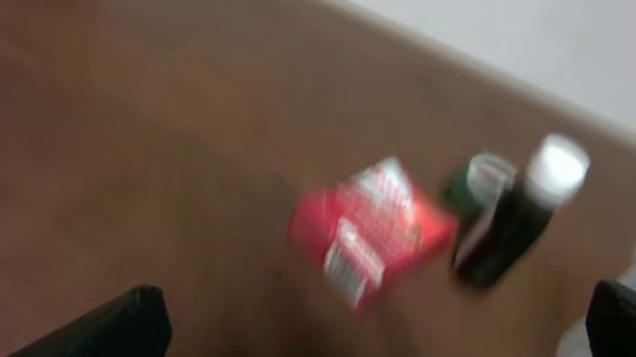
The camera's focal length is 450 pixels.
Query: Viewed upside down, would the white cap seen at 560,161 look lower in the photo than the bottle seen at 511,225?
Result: yes
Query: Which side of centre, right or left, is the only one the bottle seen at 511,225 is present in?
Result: right
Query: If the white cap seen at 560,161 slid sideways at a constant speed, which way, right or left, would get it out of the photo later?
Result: left
